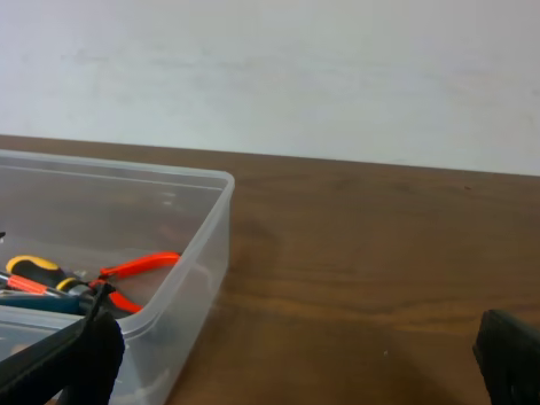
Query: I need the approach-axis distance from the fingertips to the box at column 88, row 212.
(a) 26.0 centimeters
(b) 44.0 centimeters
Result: a
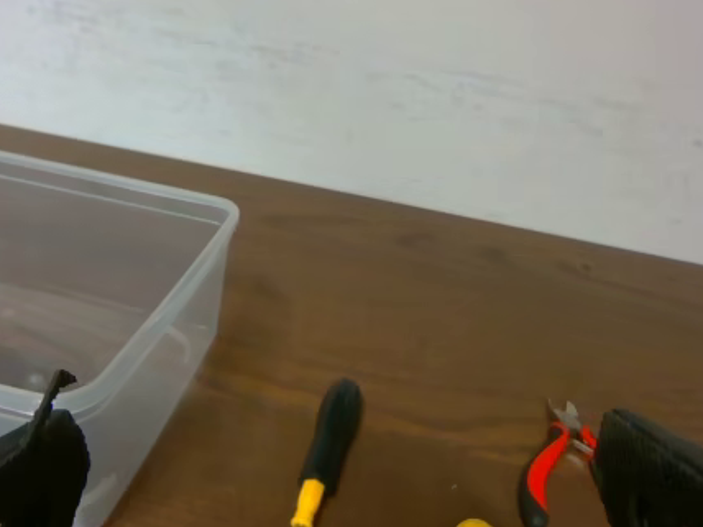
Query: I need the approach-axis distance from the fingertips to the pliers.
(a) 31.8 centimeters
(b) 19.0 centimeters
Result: b
